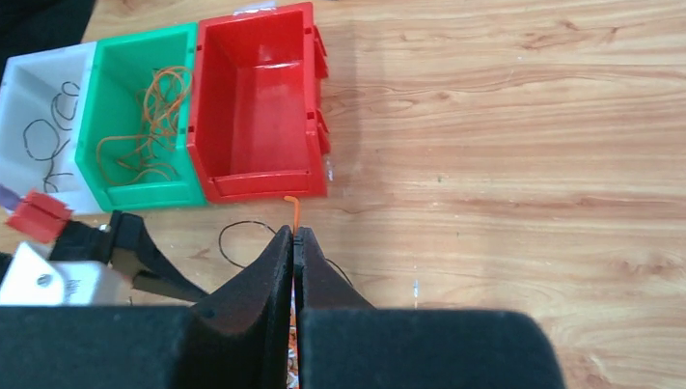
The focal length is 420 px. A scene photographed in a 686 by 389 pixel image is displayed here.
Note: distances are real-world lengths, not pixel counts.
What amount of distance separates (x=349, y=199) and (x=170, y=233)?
0.20 m

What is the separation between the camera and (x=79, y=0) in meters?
0.55

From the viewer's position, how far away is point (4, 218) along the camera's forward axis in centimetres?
47.7

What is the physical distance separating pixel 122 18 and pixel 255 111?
264 mm

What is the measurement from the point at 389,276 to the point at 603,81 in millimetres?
271

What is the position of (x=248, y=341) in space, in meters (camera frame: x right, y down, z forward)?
(-0.010, 0.016, 0.045)

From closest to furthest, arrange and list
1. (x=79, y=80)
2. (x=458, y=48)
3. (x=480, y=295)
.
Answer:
(x=480, y=295)
(x=458, y=48)
(x=79, y=80)

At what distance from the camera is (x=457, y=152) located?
405 millimetres

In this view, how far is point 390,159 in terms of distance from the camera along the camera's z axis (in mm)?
414

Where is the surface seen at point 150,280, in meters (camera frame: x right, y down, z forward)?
(-0.133, 0.059, 0.278)

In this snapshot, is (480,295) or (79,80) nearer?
(480,295)

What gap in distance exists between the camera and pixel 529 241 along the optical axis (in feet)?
1.22

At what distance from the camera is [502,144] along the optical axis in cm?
39.9

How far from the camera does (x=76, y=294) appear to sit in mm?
158

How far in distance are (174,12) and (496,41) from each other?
398 mm

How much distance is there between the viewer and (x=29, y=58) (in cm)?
43.8

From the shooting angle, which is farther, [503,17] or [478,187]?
[503,17]

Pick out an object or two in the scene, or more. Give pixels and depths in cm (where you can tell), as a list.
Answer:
- white bin (5, 152): 42.4 cm
- orange strand (296, 216)
- green bin (138, 196): 40.6 cm
- red bin (260, 186): 38.8 cm
